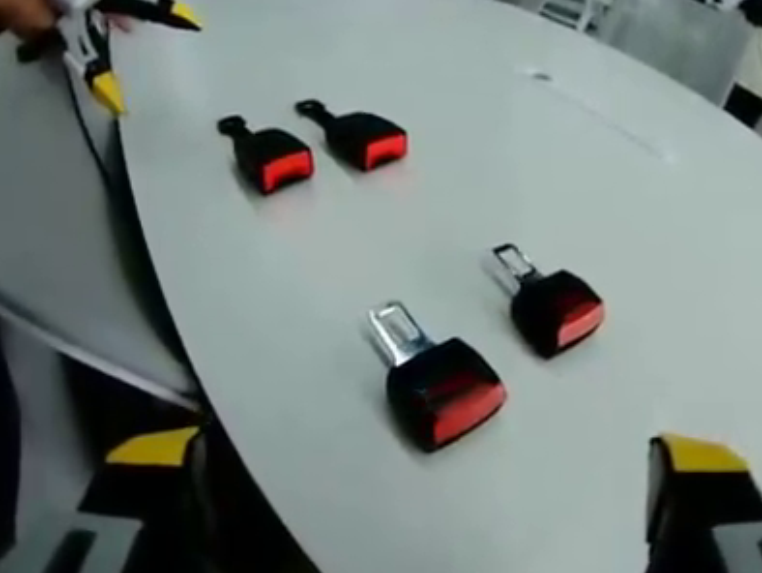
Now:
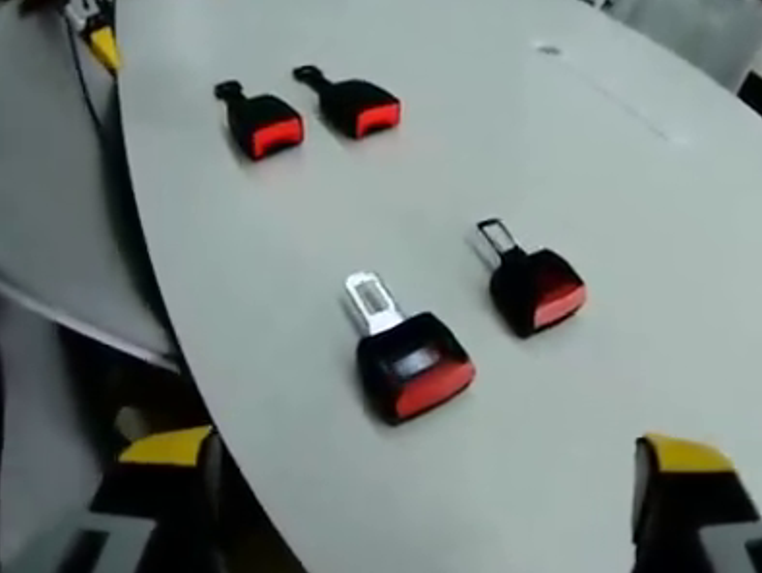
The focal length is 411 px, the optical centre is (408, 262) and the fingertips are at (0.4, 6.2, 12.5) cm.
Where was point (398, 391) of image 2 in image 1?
[435, 417]
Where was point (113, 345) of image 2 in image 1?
[127, 381]
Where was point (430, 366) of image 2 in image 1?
[463, 391]
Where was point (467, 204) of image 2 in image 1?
[476, 231]
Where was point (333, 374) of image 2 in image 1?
[363, 405]
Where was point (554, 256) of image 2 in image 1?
[570, 276]
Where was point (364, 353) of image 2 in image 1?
[394, 382]
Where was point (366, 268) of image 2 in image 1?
[388, 299]
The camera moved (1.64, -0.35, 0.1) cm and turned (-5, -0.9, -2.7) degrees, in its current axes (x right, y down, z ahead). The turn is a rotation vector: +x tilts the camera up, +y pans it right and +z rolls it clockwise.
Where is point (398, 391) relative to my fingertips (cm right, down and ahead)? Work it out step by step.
Match in image 1: (435, 417)
Lens distortion: small
With the camera's turn undone = (435, 417) rotated by (5, 0.9, 2.7) degrees = (434, 379)
Parallax in x = 434 − 398 = 36 px
Pixels from centre = 434 − 408 = 26 px
Depth = (focal length × move right − pixels from centre × move ahead) / parallax = (411 × 1.64 − 26 × 0.1) / 36 = (674.04 − 2.6) / 36 = 671.44 / 36 = 18.7 cm
Right of the camera ≈ -0.4 cm
Down from the camera ≈ 6.0 cm
From the fingertips = (right, down, depth) − fingertips = (-0.4, 6.0, 18.7) − (0.4, 6.2, 12.5) = (-0.8, -0.2, 6.2) cm
Would closing now pinch that exact spot? no
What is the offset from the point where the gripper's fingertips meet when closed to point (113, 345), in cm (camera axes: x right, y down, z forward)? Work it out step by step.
Match in image 1: (127, 381)
Lens distortion: too large to triangulate
Depth ≈ 17.7 cm
Right of the camera ≈ -16.0 cm
Down from the camera ≈ 4.5 cm
From the fingertips = (right, down, depth) − fingertips = (-16.0, 4.5, 17.7) − (0.4, 6.2, 12.5) = (-16.4, -1.7, 5.2) cm
Would closing now pinch that exact spot? no
